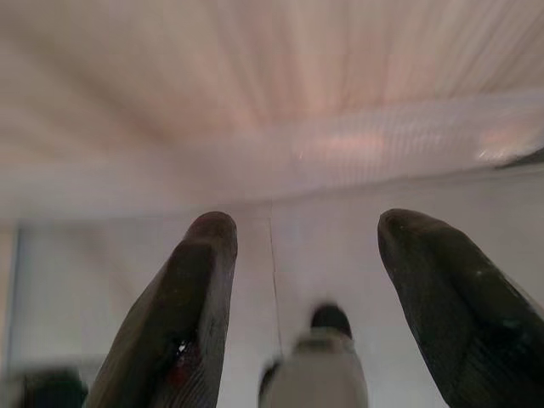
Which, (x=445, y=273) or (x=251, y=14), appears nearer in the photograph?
(x=445, y=273)

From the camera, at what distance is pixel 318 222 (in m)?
0.630

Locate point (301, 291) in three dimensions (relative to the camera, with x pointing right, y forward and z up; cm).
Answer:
(5.5, 63.4, -17.1)

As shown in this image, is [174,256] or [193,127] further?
[193,127]

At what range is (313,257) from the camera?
626mm

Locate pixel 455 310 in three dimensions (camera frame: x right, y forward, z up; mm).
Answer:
(34, 63, -21)

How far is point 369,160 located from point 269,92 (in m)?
0.246

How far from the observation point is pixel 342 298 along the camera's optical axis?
617mm

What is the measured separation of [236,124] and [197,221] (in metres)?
0.327

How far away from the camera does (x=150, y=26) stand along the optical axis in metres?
0.255

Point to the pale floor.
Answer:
(324, 221)

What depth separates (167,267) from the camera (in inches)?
2.74

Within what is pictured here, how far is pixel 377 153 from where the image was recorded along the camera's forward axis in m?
0.505

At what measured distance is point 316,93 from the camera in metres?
0.357

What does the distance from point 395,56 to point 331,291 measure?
17.08 inches

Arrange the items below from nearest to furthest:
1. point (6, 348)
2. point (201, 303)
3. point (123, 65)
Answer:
point (201, 303), point (123, 65), point (6, 348)

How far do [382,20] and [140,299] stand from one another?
0.913 ft

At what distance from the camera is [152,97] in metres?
0.345
